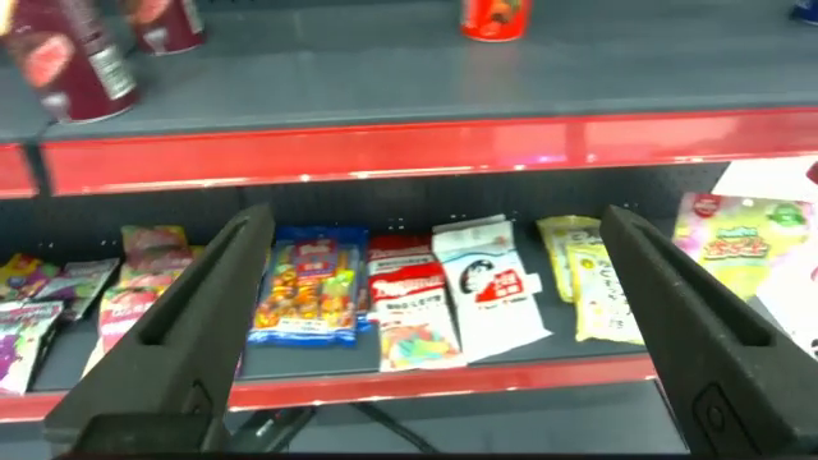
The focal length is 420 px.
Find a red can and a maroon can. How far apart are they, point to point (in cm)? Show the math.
Red can: at (495, 18), depth ≈ 41.6 cm
Maroon can: at (166, 21), depth ≈ 40.9 cm
Offset in the image plane ≈ 32.6 cm
Depth offset = 41.6 − 40.9 = 0.7 cm
Straight-line distance = √(offset in the image plane² + depth offset²) = √(32.6² + 0.7²) = 32.6 cm
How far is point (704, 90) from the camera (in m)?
0.338
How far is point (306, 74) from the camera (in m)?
0.383
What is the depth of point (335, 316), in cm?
64.7
